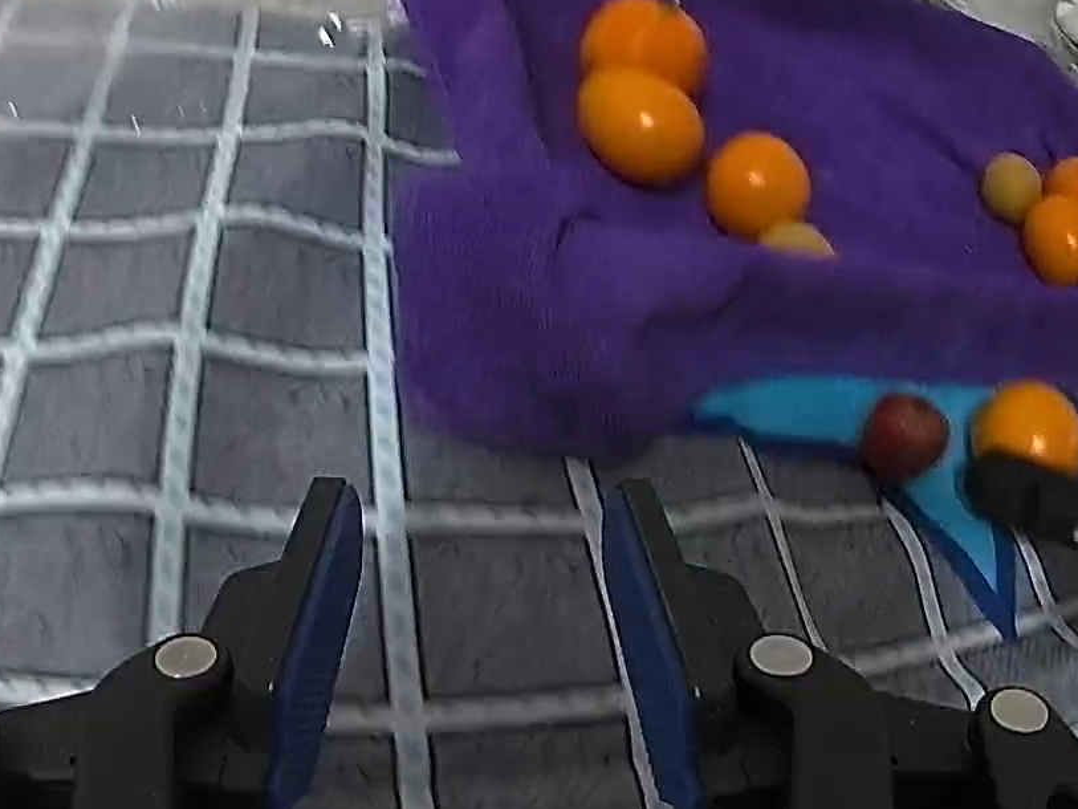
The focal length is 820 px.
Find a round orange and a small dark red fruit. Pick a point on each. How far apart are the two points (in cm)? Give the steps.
Round orange: at (638, 118), depth: about 22.7 cm
Small dark red fruit: at (903, 436), depth: about 18.1 cm
Difference in the image plane: about 10.4 cm
Depth difference = 22.7 - 18.1 = 4.6 cm
Distance = sqrt(difference in the image plane^2 + depth difference^2) = sqrt(10.4^2 + 4.6^2) = 11.4 cm
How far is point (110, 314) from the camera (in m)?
0.173
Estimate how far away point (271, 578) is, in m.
0.090
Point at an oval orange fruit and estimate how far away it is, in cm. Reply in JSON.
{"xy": [638, 29], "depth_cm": 24.9}
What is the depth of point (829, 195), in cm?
26.3
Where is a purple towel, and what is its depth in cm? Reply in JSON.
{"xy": [572, 304], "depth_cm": 16.2}
